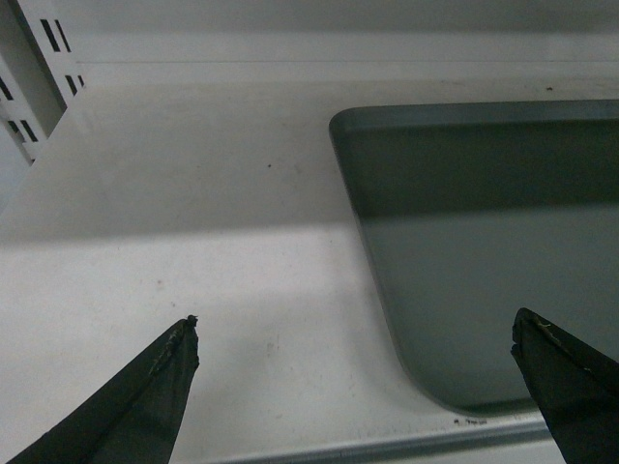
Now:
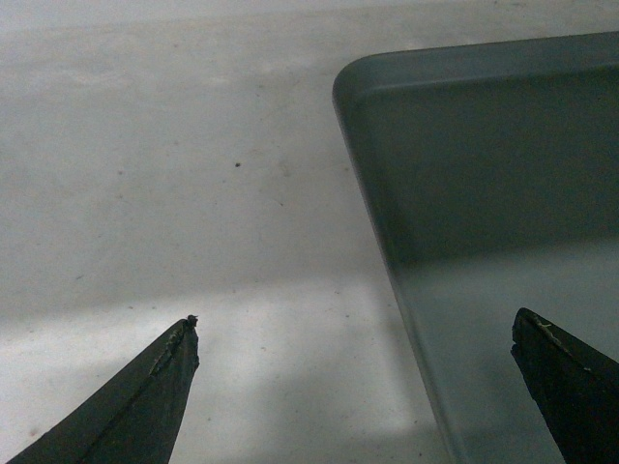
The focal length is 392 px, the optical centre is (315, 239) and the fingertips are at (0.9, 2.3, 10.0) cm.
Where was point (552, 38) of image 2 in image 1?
[470, 103]
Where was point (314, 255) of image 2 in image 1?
[314, 212]
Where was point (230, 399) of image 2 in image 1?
[264, 274]
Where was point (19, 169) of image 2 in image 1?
[136, 162]
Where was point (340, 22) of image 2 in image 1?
[336, 89]
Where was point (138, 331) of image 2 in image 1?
[212, 242]
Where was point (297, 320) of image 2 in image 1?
[302, 241]
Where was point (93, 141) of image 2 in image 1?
[180, 149]
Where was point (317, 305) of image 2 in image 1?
[314, 235]
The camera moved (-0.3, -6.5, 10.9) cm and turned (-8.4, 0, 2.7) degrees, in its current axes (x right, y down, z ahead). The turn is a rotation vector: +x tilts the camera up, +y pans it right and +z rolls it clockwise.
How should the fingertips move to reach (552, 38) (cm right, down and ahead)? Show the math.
In image 1: (470, 103)
Lens distortion: small
Without the rotation = (470, 103) rotated by (8.4, 0, -2.7) degrees = (472, 27)
Shift in x = 472 - 552 = -80 px
Pixels from centre = 472 - 315 = 157 px
Depth = (focal length * move right - pixels from centre * move ahead) / shift = (392 * (-0.3) - 157 * 10.9) / (-80) = (-117.6 - 1711.3) / (-80) = -1828.9 / (-80) = 22.9 cm
Right of the camera ~ 14.1 cm
Down from the camera ~ -12.0 cm
Offset = (right, down, depth) - fingertips = (14.1, -12.0, 22.9) - (0.9, 2.3, 10.0) = (13.2, -14.3, 12.9) cm
Between the fingers? no
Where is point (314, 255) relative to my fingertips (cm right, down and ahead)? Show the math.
In image 1: (314, 212)
Lens distortion: small
Without the rotation = (314, 212) rotated by (8.4, 0, -2.7) degrees = (311, 153)
Shift in y = 153 - 255 = -102 px
Pixels from centre = 153 - 239 = -86 px
Depth = (focal length * move down - pixels from centre * move ahead) / shift = (392 * (-6.5) - (-86) * 10.9) / (-102) = (-2548 - (-937.4)) / (-102) = -1610.6 / (-102) = 15.8 cm
Right of the camera = (x - centre x) * depth / focal length = (314 - 315) * 15.8 / 392 = 0.0 cm
Down from the camera = (y - centre y) * depth / focal length = (255 - 239) * 15.8 / 392 = 0.6 cm
Offset = (right, down, depth) - fingertips = (0.0, 0.6, 15.8) - (0.9, 2.3, 10.0) = (-0.9, -1.7, 5.8) cm
Between the fingers? no
